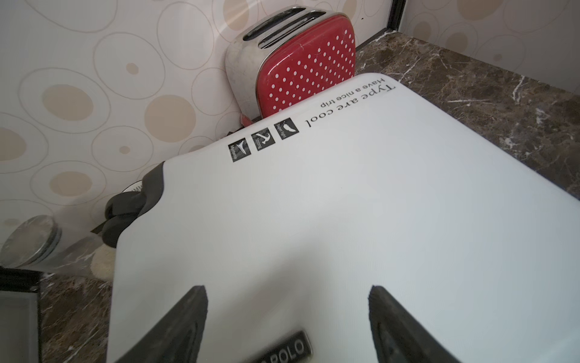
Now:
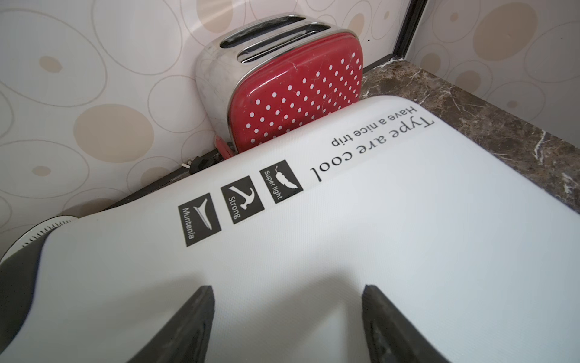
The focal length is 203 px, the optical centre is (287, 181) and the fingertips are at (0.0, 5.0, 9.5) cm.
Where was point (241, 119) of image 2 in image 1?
[265, 91]
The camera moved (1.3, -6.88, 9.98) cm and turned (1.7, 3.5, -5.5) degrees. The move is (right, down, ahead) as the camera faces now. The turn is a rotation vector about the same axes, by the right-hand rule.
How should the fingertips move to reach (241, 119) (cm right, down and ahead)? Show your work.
Match in image 1: (265, 91)
Lens distortion: small, but non-square pixels can throw off triangulation
Depth ≈ 26.2 cm
Right of the camera ≈ -6.0 cm
Down from the camera ≈ -7.4 cm
Offset = (right, down, depth) - fingertips = (-6.0, -7.4, 26.2) - (0.0, 5.0, 9.5) = (-6.0, -12.4, 16.7) cm
Between the fingers? no
